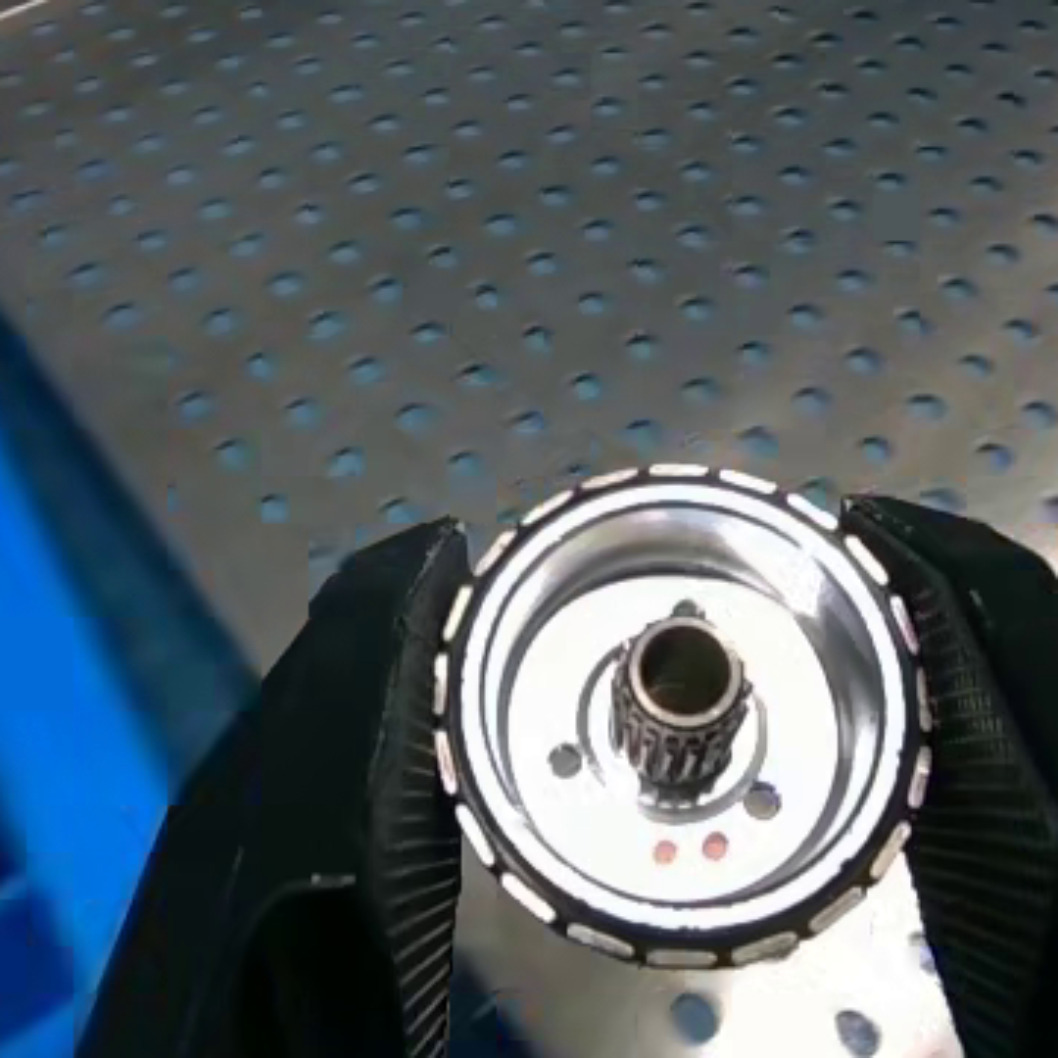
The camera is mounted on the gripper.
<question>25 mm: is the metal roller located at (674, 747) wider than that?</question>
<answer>yes</answer>
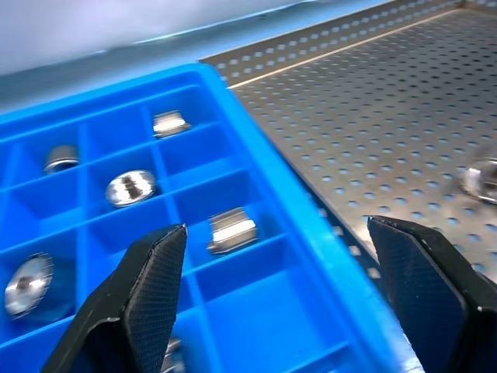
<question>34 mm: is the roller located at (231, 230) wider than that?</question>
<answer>no</answer>
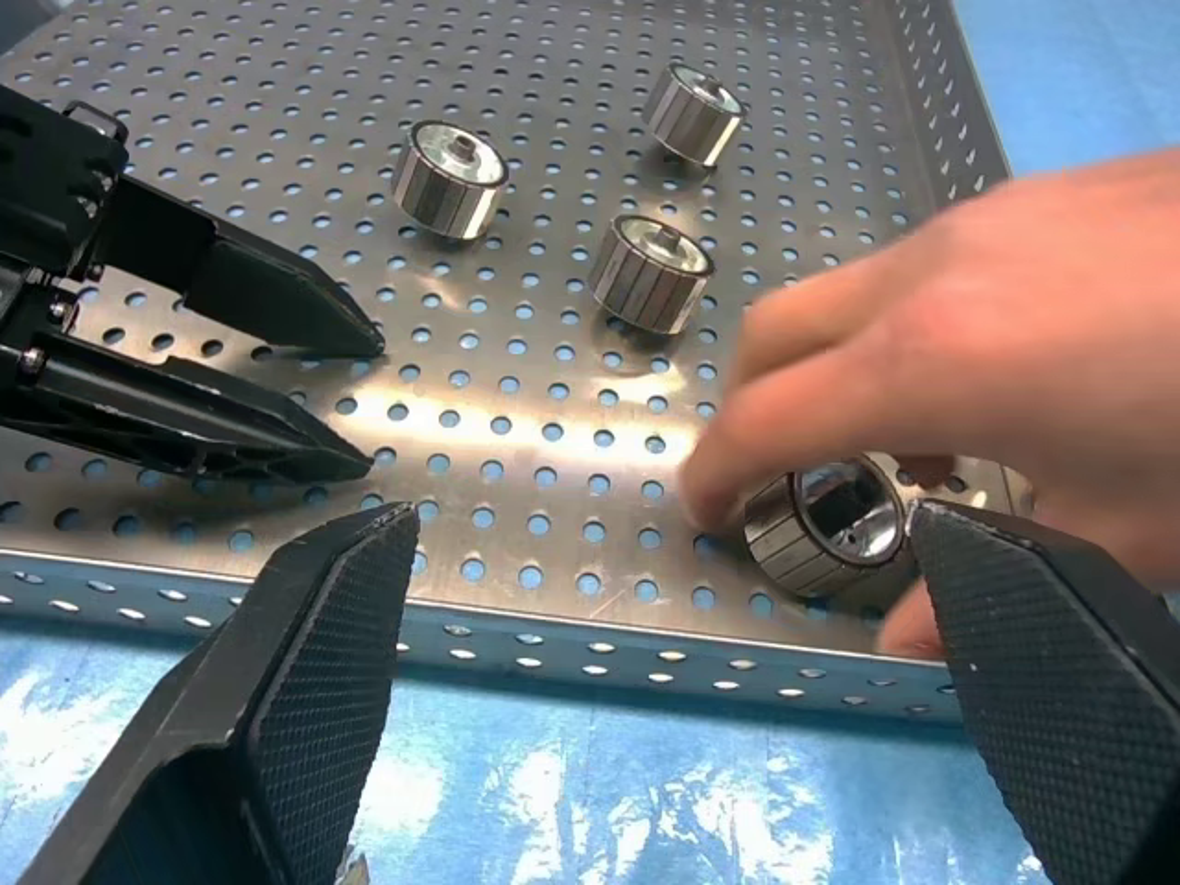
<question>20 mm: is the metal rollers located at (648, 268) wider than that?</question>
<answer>yes</answer>
